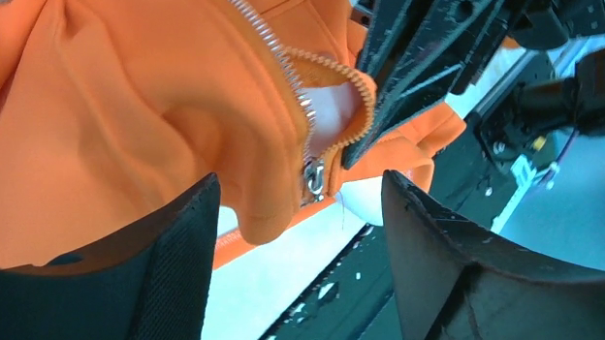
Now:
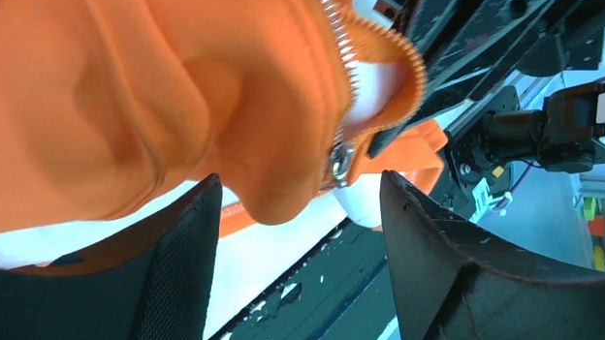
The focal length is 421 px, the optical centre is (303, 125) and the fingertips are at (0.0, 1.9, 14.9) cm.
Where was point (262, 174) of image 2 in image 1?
[252, 199]
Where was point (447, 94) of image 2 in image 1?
[425, 93]
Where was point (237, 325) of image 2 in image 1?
[279, 328]
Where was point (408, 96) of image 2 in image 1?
[362, 115]
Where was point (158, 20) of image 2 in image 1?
[133, 83]
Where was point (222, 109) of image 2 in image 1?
[208, 146]
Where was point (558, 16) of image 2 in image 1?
[522, 2]
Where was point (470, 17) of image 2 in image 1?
[420, 26]
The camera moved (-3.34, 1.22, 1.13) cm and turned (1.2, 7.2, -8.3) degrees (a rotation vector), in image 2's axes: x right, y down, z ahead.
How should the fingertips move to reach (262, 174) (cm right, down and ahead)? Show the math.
Match in image 1: (252, 199)
Lens distortion: small
Without the rotation = (252, 199) rotated by (-1.2, -7.2, 8.3) degrees = (186, 198)
Disparity in x = 186 - 262 = -76 px
Pixels from centre = 186 - 303 = -117 px
Depth = (focal length · move right - pixels from centre · move ahead) / disparity = (421 · (-3.34) - (-117) · 1.13) / (-76) = (-1406.14 - (-132.21)) / (-76) = -1273.93 / (-76) = 16.8 cm
Right of the camera = (x - centre x) · depth / focal length = (262 - 303) · 16.8 / 421 = -1.6 cm
Down from the camera = (y - centre y) · depth / focal length = (174 - 125) · 16.8 / 421 = 2.0 cm
Offset = (right, down, depth) - fingertips = (-1.6, 2.0, 16.8) - (0.0, 1.9, 14.9) = (-1.6, 0.1, 1.9) cm
Between the fingers? maybe
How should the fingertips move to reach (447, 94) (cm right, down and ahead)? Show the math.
Match in image 1: (425, 93)
Lens distortion: small
Without the rotation = (425, 93) rotated by (-1.2, -7.2, 8.3) degrees = (372, 116)
Disparity in x = 372 - 447 = -75 px
Pixels from centre = 372 - 303 = 69 px
Depth = (focal length · move right - pixels from centre · move ahead) / disparity = (421 · (-3.34) - 69 · 1.13) / (-75) = (-1406.14 - 77.97) / (-75) = -1484.11 / (-75) = 19.8 cm
Right of the camera = (x - centre x) · depth / focal length = (447 - 303) · 19.8 / 421 = 6.8 cm
Down from the camera = (y - centre y) · depth / focal length = (94 - 125) · 19.8 / 421 = -1.5 cm
Offset = (right, down, depth) - fingertips = (6.8, -1.5, 19.8) - (0.0, 1.9, 14.9) = (6.8, -3.4, 4.9) cm
Between the fingers? no
